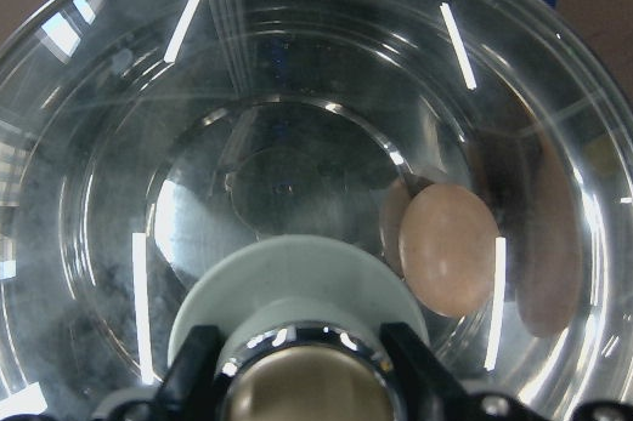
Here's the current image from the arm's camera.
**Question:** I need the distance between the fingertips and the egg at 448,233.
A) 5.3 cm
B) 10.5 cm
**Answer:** B

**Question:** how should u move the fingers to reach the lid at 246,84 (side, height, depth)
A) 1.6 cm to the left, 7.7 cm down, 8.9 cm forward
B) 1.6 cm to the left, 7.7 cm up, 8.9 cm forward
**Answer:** B

